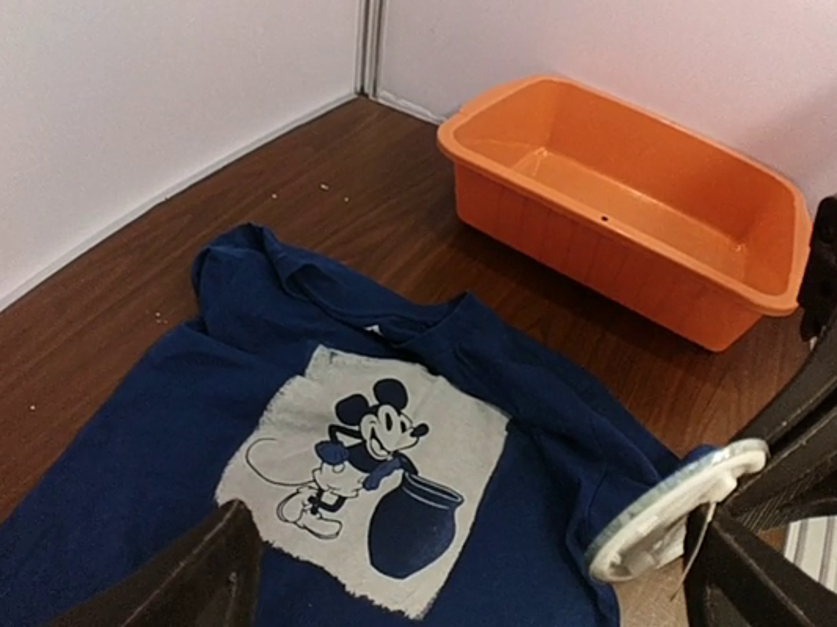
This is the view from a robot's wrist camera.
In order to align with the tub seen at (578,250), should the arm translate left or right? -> Right.
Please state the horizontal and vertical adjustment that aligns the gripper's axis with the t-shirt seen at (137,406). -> Left 26 centimetres and down 15 centimetres.
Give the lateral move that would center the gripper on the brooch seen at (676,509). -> Right 4 centimetres.
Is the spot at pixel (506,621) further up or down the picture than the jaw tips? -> Down.
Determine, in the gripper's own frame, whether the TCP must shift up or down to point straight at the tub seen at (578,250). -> Down.
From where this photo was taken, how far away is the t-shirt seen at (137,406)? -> 35 centimetres.
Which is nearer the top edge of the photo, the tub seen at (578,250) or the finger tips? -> The tub seen at (578,250).
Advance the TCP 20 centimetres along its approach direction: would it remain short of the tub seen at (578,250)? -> Yes.
